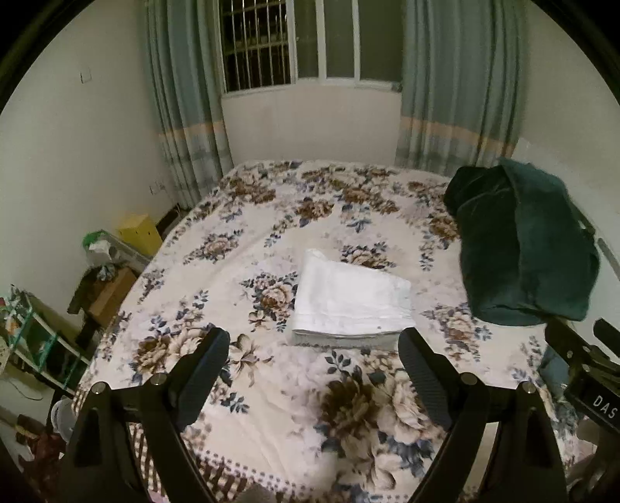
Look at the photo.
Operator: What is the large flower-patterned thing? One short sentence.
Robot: It is a floral bedspread.
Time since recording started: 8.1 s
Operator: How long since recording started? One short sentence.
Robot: It has been 8.1 s since recording started.
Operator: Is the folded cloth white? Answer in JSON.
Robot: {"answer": "yes"}
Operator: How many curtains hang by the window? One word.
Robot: Two
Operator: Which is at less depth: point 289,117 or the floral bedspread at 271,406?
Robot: The floral bedspread at 271,406.
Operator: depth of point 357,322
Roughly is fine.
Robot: 535 mm.
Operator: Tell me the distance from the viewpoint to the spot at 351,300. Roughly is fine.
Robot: 576 mm.
